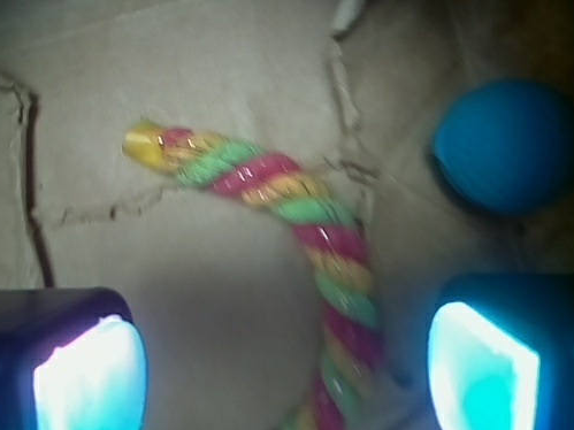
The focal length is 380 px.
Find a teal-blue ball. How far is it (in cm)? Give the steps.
Position in the image: (509, 140)
Endpoints: (484, 87), (539, 206)
Size in the image = sqrt((539 - 484)^2 + (206 - 87)^2) = 131 px
Physical size ≈ 3.7 cm
Distance = focal length * physical size / size in the image = 380 * 3.7 / 131 = 10.7 cm
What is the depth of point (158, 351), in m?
0.120
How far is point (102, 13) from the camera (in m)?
0.119
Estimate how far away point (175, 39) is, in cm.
12.1
